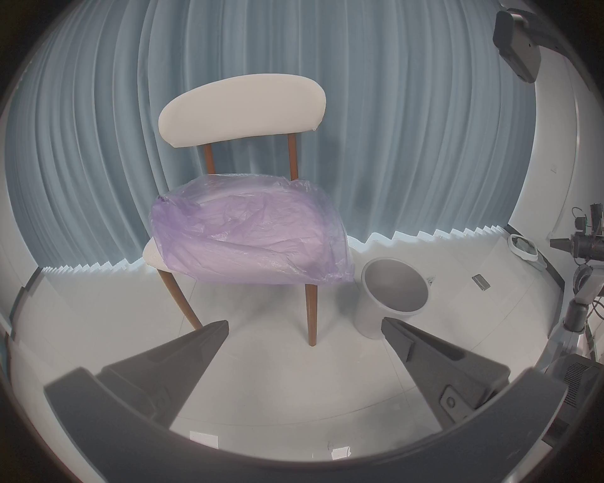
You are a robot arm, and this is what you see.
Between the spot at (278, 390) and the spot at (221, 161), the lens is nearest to the spot at (278, 390).
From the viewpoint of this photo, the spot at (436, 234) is 42.6 in away.
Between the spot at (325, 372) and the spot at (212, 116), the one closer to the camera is the spot at (212, 116).
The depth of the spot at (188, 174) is 23.6 in.
